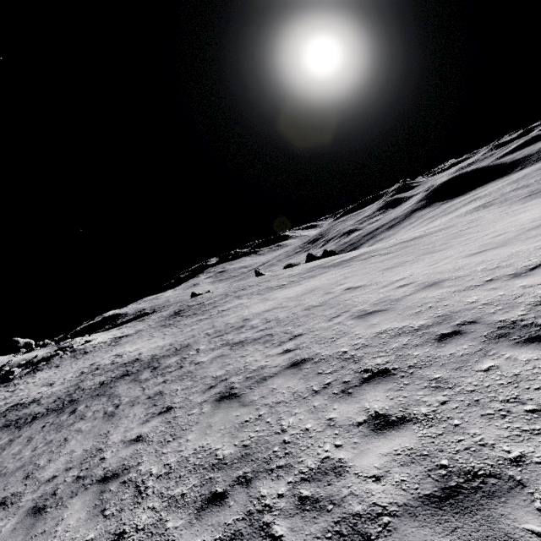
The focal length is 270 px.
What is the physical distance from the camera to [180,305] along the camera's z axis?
50.8 metres

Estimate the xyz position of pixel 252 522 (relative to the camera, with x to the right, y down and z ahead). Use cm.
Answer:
(-19, 264, 283)

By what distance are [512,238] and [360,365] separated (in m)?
6.98

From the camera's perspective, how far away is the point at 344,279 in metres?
14.4

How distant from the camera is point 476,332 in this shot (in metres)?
4.07

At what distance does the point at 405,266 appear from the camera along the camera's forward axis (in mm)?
11156

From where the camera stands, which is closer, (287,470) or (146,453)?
(287,470)

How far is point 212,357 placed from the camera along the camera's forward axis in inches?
418

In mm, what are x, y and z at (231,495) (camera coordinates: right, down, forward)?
(-484, 2773, 3330)

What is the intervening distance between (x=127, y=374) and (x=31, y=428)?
14.0 ft

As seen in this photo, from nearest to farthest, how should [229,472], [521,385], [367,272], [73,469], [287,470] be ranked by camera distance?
[521,385] → [287,470] → [229,472] → [73,469] → [367,272]

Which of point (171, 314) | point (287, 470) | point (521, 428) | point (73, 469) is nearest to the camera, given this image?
point (521, 428)

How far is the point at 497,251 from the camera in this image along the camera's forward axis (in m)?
7.35

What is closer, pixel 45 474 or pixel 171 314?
pixel 45 474

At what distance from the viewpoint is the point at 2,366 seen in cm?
3900

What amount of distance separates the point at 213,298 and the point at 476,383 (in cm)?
3709

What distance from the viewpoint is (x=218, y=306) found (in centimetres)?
2852

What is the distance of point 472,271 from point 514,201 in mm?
74750

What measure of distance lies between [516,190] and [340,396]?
97927 millimetres

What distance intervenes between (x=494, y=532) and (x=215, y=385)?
256 inches

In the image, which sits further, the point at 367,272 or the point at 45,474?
the point at 367,272

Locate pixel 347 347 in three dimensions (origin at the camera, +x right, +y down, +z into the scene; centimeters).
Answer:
(164, 162, 572)

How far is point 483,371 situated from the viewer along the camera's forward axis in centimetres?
326
